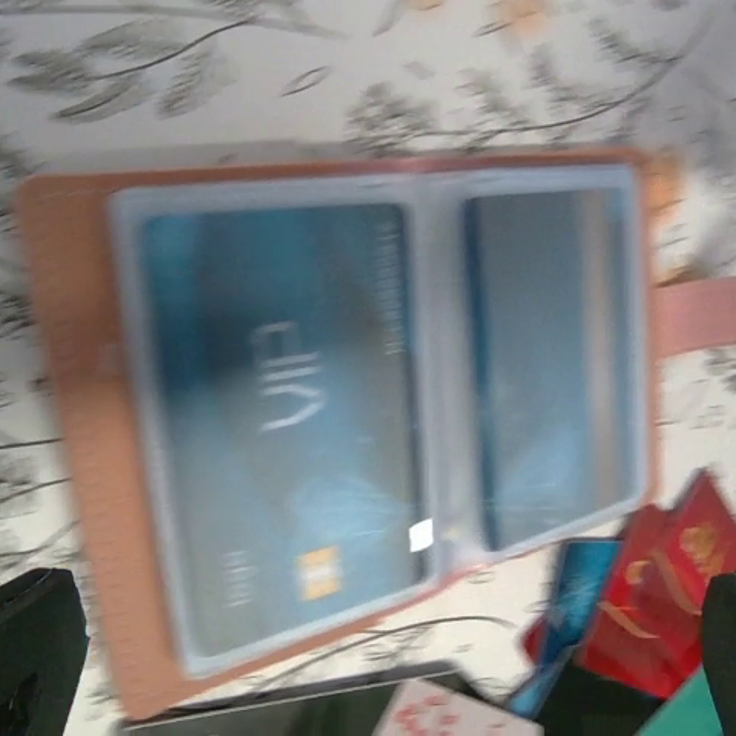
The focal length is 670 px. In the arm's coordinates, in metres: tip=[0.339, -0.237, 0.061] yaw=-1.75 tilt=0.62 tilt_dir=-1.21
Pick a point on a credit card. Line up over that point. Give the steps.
Credit card: at (272, 282)
Spot straight below the gripper: (278, 515)
Error right in the picture ≈ 0.000 m
Error up in the picture ≈ 0.047 m
Picture right, in the arm's axes = (cos(yaw), sin(yaw)) = (cos(-1.75), sin(-1.75)) = (-0.178, -0.984)
Picture up, in the arm's axes = (-sin(yaw), cos(yaw)) = (0.984, -0.178)
Move = error right * picture right + error up * picture up = 0.000 * (-0.178, -0.984) + 0.047 * (0.984, -0.178) = (0.046, -0.008) m
New position = tip + move = (0.339, -0.237) + (0.046, -0.008) = (0.385, -0.245) m
Distance to move = sqrt(0.046^2 + (-0.008)^2) = 0.047 m
Lined up before the move (within 0.02 m)? 0.047 >= 0.02, so no
